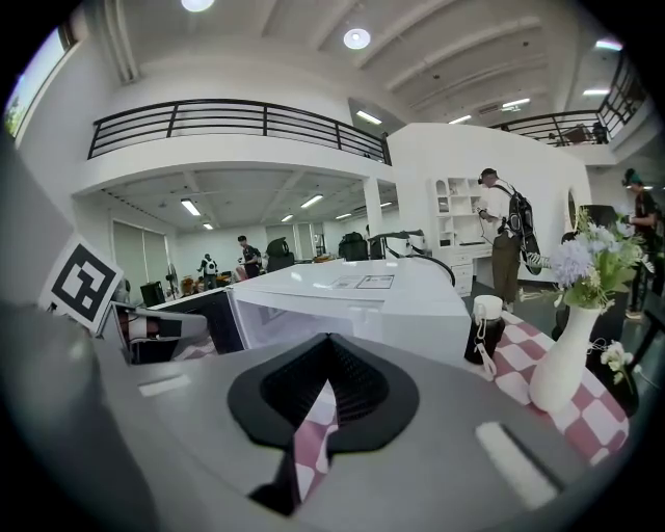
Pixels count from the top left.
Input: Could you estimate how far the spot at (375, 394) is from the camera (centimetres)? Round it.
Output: 6 centimetres
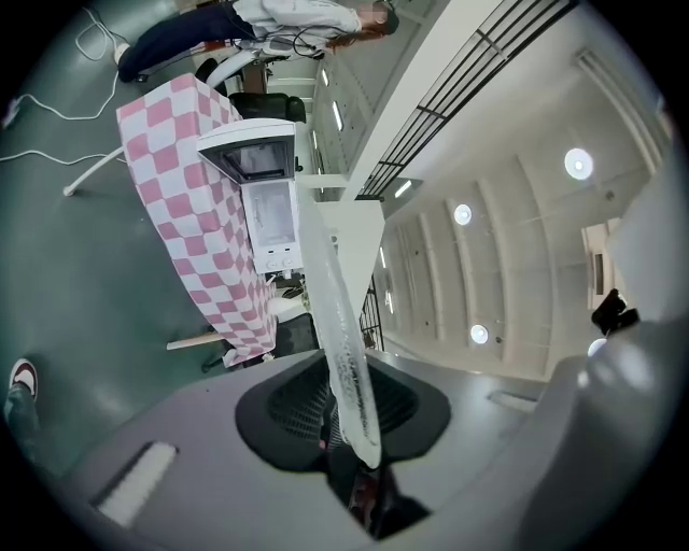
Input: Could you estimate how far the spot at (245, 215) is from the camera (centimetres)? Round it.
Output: 71 centimetres
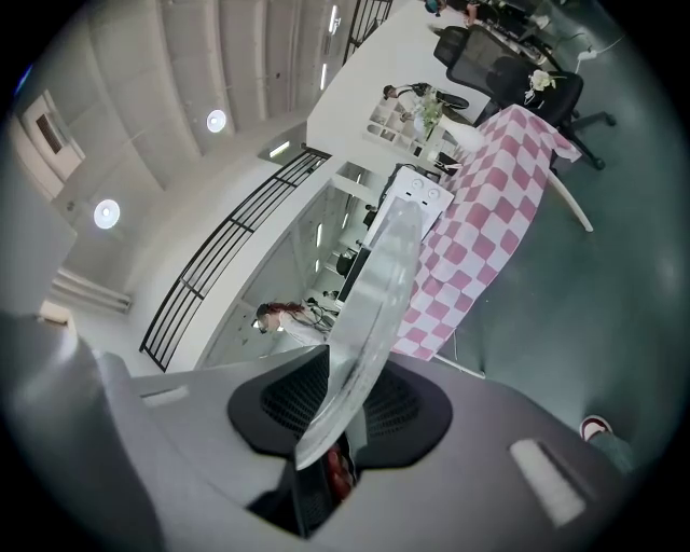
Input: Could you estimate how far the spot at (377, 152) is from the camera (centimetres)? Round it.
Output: 267 centimetres
